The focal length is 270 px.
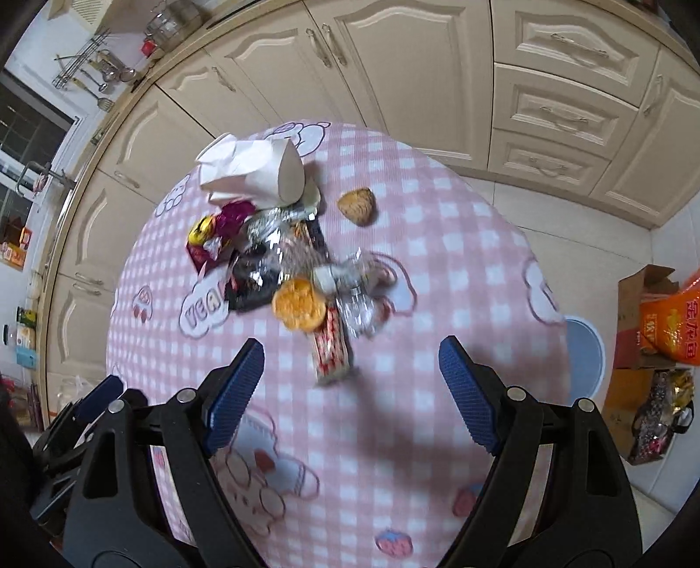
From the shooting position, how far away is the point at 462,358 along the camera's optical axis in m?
0.095

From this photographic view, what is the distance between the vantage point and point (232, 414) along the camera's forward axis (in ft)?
0.257

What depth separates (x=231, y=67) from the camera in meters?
0.634

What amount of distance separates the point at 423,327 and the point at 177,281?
254 mm

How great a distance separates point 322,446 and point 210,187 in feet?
0.727

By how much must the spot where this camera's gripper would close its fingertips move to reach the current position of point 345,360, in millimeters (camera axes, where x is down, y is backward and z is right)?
(20, -32, -5)

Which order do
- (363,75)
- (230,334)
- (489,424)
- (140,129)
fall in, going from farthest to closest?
(140,129)
(363,75)
(230,334)
(489,424)

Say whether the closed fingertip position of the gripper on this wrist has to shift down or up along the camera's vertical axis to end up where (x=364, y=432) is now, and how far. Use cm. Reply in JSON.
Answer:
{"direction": "down", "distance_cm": 6.8}

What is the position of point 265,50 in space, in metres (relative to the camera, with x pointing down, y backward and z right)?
(-0.629, -0.554, -0.247)

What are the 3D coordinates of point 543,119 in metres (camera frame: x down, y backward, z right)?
(-0.392, -0.488, 0.500)

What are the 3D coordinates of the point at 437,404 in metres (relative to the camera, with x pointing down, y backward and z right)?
(0.081, -0.140, 0.051)

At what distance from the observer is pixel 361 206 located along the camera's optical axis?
18.1cm

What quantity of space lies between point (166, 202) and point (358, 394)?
360mm

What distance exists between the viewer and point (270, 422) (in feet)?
0.564

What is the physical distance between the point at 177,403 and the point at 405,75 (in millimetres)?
762

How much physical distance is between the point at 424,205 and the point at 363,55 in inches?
23.94

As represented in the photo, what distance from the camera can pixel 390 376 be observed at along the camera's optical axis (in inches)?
6.12

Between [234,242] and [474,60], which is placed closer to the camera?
[234,242]

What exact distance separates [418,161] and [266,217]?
13.3cm

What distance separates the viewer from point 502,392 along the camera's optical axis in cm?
7.3

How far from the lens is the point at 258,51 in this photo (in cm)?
56.2

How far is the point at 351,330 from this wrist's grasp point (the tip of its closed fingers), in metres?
0.042

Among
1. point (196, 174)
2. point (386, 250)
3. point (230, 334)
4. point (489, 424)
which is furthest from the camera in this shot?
point (196, 174)

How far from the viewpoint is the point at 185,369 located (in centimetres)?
21.5

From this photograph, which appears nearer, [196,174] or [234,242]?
[234,242]

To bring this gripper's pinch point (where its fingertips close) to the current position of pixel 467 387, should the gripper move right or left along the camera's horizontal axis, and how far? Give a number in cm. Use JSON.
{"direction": "right", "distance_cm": 4.1}

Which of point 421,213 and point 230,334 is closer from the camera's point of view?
point 421,213
